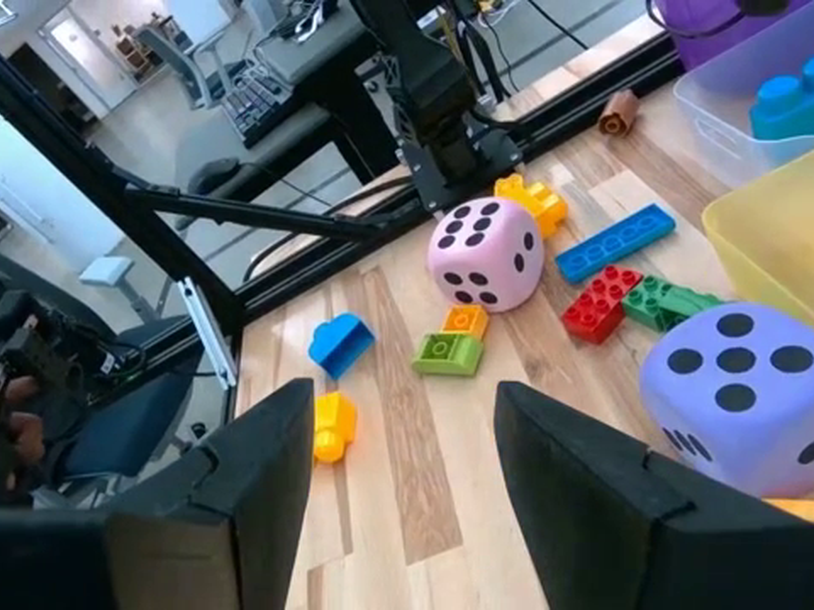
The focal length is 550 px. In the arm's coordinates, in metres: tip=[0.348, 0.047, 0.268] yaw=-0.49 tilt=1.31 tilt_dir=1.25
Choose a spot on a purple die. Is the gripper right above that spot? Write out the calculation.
Purple die: at (736, 387)
Spot straight below the gripper: below the picture
Error right in the picture ≈ 0.089 m
Error up in the picture ≈ 0.118 m
Picture right, in the arm's axes = (cos(yaw), sin(yaw)) = (cos(-0.49), sin(-0.49)) = (0.882, -0.471)
Picture up, in the arm's axes = (-sin(yaw), cos(yaw)) = (0.471, 0.882)
Move = error right × picture right + error up × picture up = 0.089 × (0.882, -0.471) + 0.118 × (0.471, 0.882) = (0.134, 0.062) m
Target = tip + move = (0.348, 0.047) + (0.134, 0.062) = (0.482, 0.109) m
Distance to move = √(0.134² + 0.062²) = 0.148 m
Lined up (within 0.02 m)? 0.148 ≥ 0.02, so no
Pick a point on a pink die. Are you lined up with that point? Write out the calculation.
Pink die: at (487, 251)
Spot straight below the gripper: below the picture
Error right in the picture ≈ -0.008 m
Error up in the picture ≈ 0.325 m
Picture right, in the arm's axes = (cos(yaw), sin(yaw)) = (cos(-0.49), sin(-0.49)) = (0.882, -0.471)
Picture up, in the arm's axes = (-sin(yaw), cos(yaw)) = (0.471, 0.882)
Move = error right × picture right + error up × picture up = -0.008 × (0.882, -0.471) + 0.325 × (0.471, 0.882) = (0.146, 0.290) m
Target = tip + move = (0.348, 0.047) + (0.146, 0.290) = (0.494, 0.337) m
Distance to move = √(0.146² + 0.290²) = 0.325 m
Lined up (within 0.02 m)? 0.325 ≥ 0.02, so no
